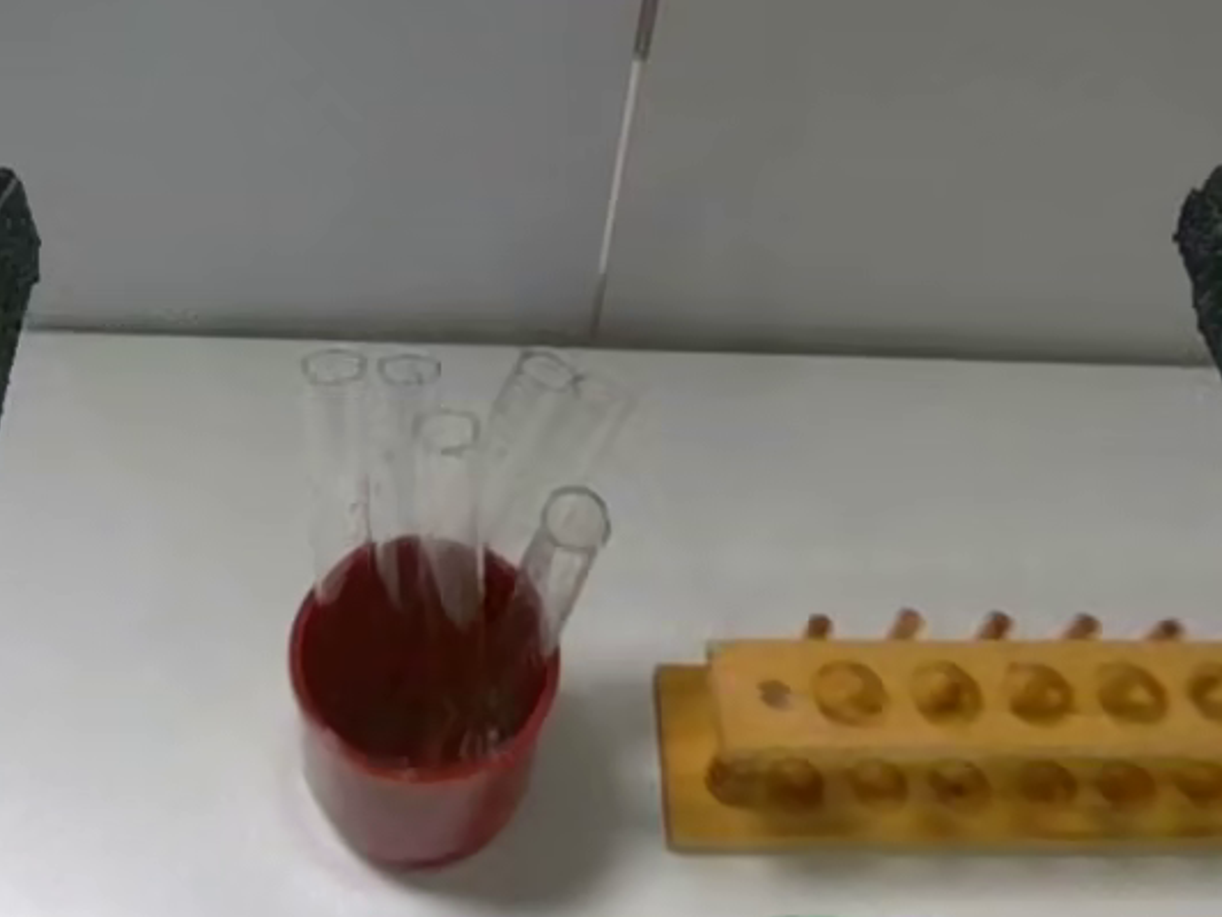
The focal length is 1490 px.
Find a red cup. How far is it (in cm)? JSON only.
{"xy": [428, 692], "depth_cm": 50.9}
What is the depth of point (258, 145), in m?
0.57
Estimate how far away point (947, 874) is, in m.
0.50
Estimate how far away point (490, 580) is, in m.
0.48
